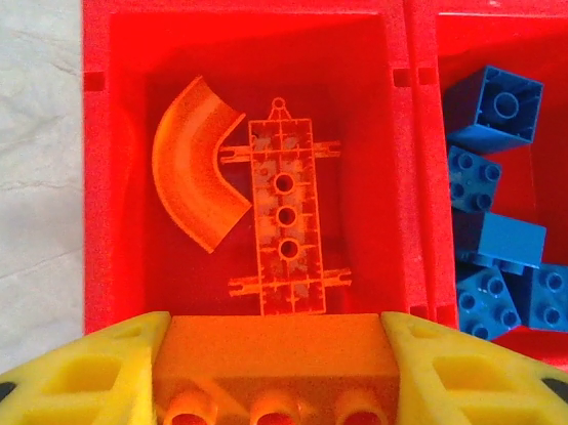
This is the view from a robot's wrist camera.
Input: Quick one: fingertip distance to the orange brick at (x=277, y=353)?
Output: Approximately 2.1 centimetres.
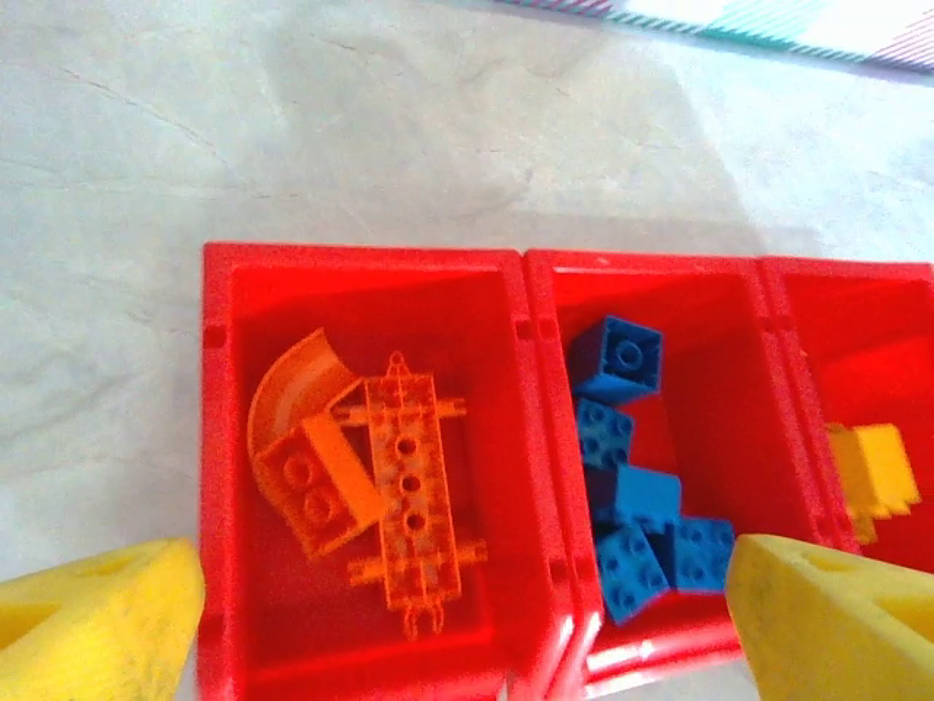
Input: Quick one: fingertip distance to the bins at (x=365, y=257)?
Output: Approximately 14.5 centimetres.
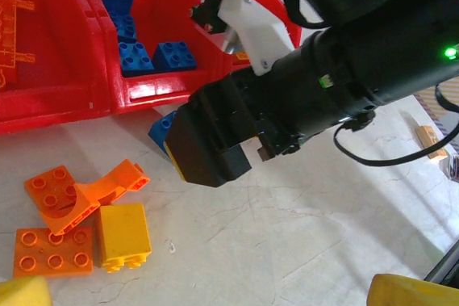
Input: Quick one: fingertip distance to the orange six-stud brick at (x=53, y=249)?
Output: Approximately 15.7 centimetres.
